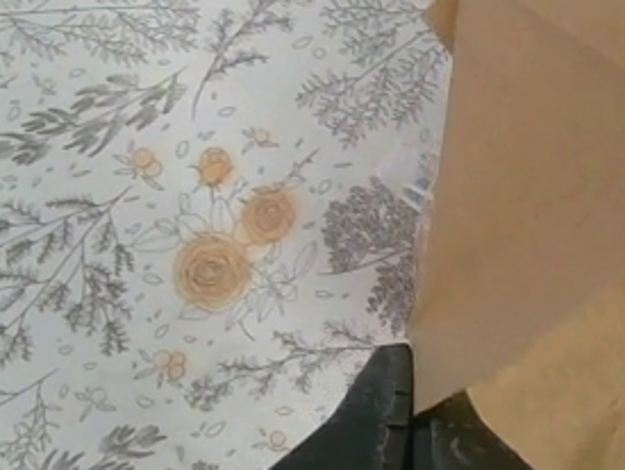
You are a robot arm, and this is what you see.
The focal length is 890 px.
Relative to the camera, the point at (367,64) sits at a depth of 483 millimeters.
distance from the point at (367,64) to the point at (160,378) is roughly 198 millimeters
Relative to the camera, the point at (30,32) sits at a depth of 505 millimeters.
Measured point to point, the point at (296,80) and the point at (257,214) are 76 millimeters apart.
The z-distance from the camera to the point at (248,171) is 479 millimeters.
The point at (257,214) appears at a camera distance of 474 millimeters.
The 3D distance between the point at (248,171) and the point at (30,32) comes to 144 millimeters.
